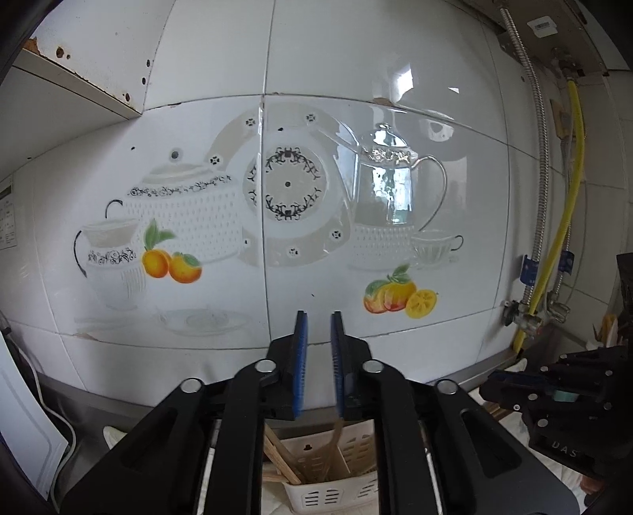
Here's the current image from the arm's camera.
measured depth of point 504,239 (centimetres):
28
point 281,363 depth (from camera) (centimetres):
8
distance point 281,363 to point 504,239 (centimetres):
35
point 254,235 z-depth (centimetres):
21
